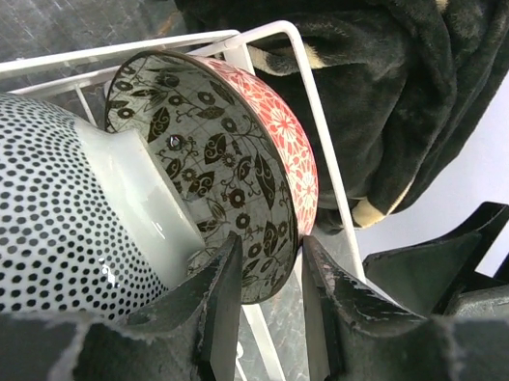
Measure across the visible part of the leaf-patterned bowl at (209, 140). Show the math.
Actual size: about 10.6 cm
Opposite edges: (135, 56), (288, 274)
Apparent size = sqrt((288 - 135)^2 + (274 - 56)^2) = 266 px
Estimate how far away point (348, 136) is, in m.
0.275
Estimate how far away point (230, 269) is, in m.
0.108
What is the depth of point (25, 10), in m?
0.204
